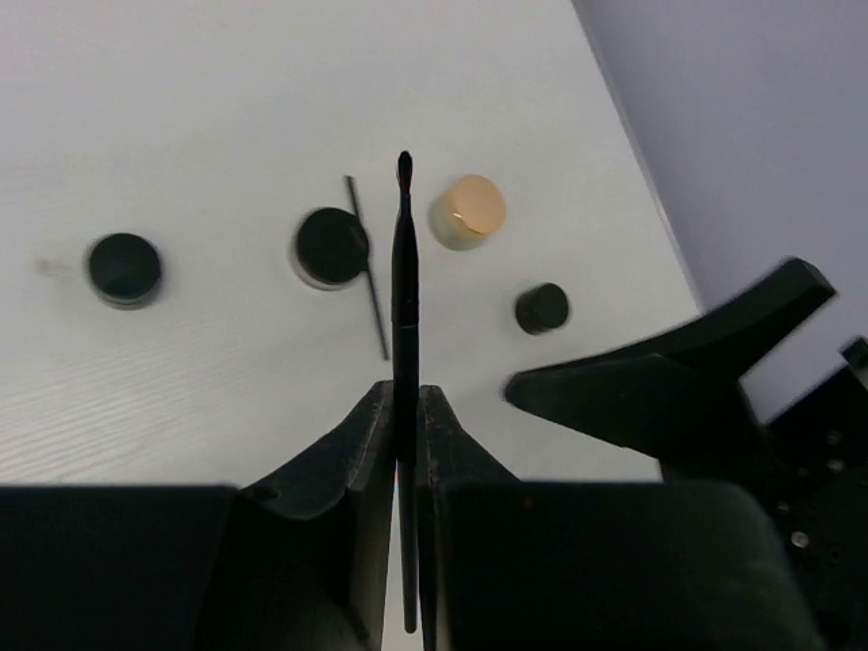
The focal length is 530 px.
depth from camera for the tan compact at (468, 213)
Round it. 18 inches
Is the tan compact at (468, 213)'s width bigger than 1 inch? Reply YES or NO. YES
